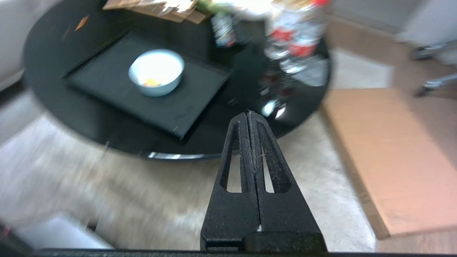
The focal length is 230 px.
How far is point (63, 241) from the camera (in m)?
0.55
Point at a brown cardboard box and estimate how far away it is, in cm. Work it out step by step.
Position in the image: (402, 172)
Edges: (364, 89), (428, 230)
Size in the image = √((428 − 364)² + (230 − 89)²) = 155 px
Real size ≈ 68.2 cm
Distance = focal length × real size ÷ size in the image = 230 × 68.2 ÷ 155 = 101.2 cm
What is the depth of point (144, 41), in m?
0.67
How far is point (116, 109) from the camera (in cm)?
52.6
